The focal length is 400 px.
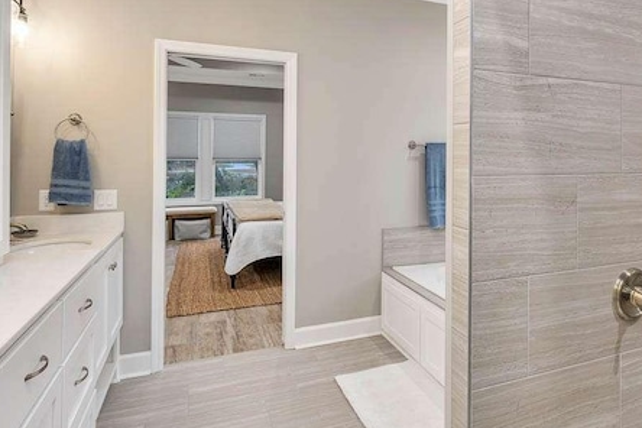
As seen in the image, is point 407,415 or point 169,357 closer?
point 407,415

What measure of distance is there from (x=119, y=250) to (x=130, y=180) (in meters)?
0.45

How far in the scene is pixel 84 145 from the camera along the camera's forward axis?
2502mm

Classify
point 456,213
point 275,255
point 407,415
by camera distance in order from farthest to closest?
point 275,255 → point 407,415 → point 456,213

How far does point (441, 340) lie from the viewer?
2.34 meters

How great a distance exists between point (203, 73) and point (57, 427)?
608cm

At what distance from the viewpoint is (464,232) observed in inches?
38.2

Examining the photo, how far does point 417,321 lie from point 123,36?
263 cm

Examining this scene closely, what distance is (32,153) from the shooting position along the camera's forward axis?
8.22ft

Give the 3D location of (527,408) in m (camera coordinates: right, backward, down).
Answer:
(0.55, -1.05, 0.52)

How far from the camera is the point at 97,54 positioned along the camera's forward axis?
2519 mm

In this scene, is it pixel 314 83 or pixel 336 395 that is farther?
pixel 314 83

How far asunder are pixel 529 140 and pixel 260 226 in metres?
3.53

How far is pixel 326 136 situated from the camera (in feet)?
9.69

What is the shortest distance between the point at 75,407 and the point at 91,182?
1443 millimetres

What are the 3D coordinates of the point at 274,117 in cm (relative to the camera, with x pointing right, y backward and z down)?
(-86, -751, -184)

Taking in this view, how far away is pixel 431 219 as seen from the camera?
3.16 meters

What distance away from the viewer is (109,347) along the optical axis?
2214 mm

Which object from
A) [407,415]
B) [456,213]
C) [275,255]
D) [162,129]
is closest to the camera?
[456,213]

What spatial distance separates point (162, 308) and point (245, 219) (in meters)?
1.71

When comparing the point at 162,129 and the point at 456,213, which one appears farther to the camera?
the point at 162,129

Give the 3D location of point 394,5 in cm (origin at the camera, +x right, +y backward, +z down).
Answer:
(59, -300, -167)

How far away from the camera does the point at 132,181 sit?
8.73 feet
